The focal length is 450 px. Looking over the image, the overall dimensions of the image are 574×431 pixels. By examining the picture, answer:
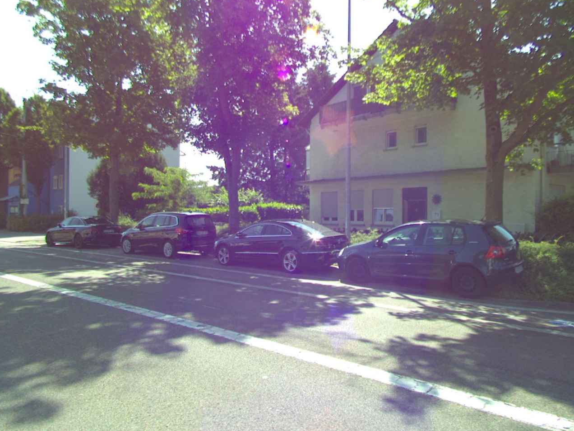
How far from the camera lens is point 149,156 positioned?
31674mm

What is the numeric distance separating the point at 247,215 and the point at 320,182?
13.8 ft

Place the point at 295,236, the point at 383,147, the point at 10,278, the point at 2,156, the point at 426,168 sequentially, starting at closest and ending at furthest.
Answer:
the point at 10,278 → the point at 295,236 → the point at 426,168 → the point at 383,147 → the point at 2,156

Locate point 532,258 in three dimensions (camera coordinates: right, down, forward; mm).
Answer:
(5696, 963, 10491)

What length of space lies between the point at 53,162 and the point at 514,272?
3714 cm

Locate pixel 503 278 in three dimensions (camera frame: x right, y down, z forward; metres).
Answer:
(4.07, 1.15, 8.50)

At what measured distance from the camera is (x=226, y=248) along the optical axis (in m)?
13.7

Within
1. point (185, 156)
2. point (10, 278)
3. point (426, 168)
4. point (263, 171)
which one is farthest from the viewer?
point (185, 156)

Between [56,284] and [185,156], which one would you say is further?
[185,156]

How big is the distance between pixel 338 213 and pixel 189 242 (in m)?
10.5

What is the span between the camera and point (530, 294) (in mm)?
8544

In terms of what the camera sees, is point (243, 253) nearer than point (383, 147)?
Yes

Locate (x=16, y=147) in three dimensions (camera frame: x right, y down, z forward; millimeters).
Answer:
(-22216, -5465, 36755)

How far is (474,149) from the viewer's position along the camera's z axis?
60.2ft

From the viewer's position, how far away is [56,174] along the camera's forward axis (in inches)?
1618

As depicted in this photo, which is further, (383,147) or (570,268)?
(383,147)

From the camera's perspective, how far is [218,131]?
1686 centimetres

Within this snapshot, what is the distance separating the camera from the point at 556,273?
9.23 meters

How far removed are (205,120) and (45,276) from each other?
887cm

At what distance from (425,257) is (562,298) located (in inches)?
97.8

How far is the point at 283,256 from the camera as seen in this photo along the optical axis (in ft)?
40.2

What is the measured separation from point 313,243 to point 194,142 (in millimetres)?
7599

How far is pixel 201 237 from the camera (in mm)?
15841
